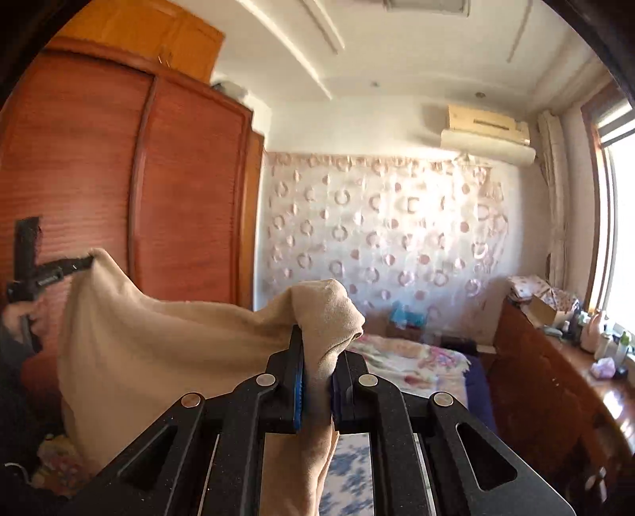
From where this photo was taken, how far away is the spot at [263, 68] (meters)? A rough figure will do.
1.52m
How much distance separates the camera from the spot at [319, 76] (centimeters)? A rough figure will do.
164cm
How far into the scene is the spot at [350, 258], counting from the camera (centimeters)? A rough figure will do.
214cm
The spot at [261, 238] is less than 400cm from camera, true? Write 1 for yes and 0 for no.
1
